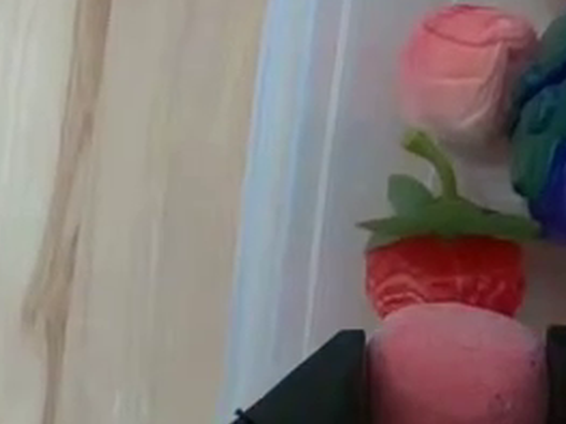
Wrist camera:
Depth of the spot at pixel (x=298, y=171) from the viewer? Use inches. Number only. 6.6
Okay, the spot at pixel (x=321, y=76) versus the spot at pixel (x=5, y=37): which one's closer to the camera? spot at pixel (x=321, y=76)
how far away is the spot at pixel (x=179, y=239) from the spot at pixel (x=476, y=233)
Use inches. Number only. 3.2
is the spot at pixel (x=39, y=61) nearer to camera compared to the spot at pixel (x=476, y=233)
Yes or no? No
